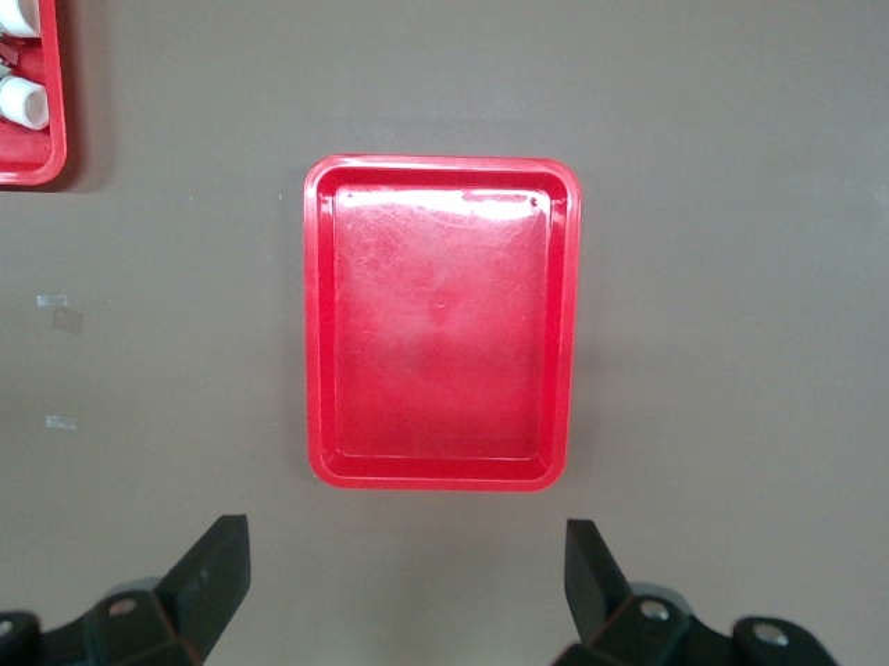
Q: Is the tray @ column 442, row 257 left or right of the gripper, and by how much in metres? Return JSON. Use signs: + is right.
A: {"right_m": 0.009}
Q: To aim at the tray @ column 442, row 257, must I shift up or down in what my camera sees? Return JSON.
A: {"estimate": "up"}
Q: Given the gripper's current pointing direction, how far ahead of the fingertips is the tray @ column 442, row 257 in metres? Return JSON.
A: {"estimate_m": 0.399}
